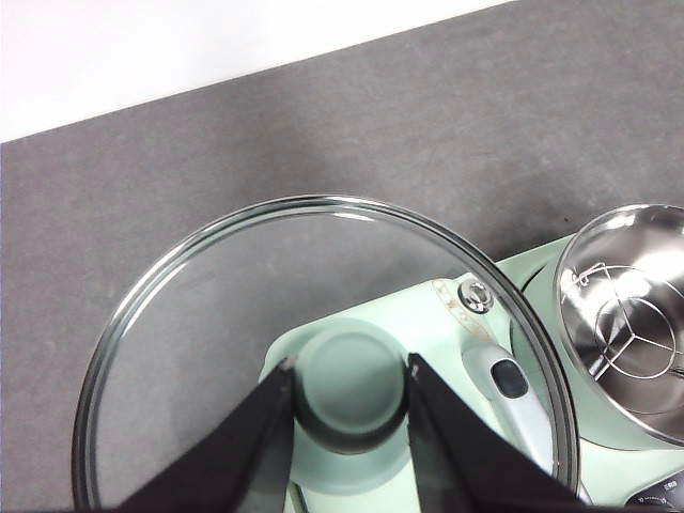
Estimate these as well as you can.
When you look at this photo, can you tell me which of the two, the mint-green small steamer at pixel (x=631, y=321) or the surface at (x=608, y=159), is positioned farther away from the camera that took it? the surface at (x=608, y=159)
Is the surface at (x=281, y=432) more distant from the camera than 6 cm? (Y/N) Y
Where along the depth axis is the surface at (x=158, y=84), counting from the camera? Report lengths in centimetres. 51.2 cm
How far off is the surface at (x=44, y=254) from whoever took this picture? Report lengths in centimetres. 45.4 cm
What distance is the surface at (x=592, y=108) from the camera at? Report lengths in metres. 0.540 m
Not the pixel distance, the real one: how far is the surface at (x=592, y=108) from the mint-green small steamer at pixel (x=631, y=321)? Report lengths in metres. 0.272 m
